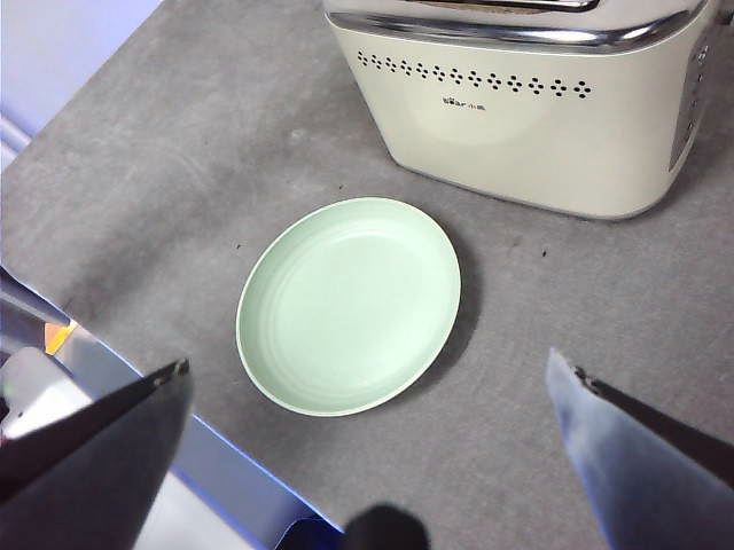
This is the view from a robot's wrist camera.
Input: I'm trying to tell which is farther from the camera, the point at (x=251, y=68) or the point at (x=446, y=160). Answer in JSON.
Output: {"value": "point at (x=251, y=68)"}
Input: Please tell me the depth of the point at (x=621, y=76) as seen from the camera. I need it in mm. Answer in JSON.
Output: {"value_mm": 280}
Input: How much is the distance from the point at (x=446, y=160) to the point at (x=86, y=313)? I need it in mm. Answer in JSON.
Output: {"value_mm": 411}
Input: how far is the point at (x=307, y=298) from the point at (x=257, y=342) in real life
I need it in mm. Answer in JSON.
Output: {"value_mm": 58}
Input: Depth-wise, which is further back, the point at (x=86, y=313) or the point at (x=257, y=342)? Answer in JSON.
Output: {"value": "point at (x=86, y=313)"}
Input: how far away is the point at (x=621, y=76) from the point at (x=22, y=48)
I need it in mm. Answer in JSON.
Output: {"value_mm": 1400}
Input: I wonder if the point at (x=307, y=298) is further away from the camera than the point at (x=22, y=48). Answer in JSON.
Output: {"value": false}
